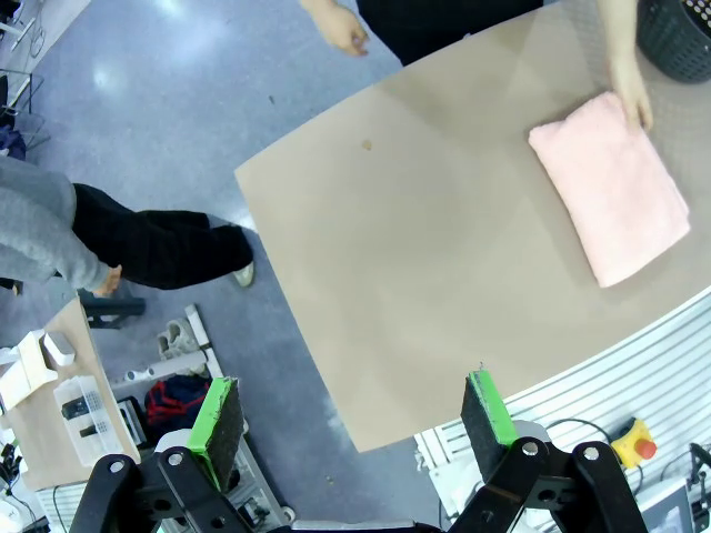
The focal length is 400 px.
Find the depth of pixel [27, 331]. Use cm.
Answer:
233.3 centimetres.
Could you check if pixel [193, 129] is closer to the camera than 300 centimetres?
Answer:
Yes.
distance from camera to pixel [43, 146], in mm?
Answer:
2278 millimetres.
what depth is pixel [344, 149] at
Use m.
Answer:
0.704 metres.
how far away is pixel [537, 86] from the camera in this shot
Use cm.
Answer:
60.5 centimetres.
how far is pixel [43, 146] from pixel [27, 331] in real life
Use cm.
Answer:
141.0 centimetres.
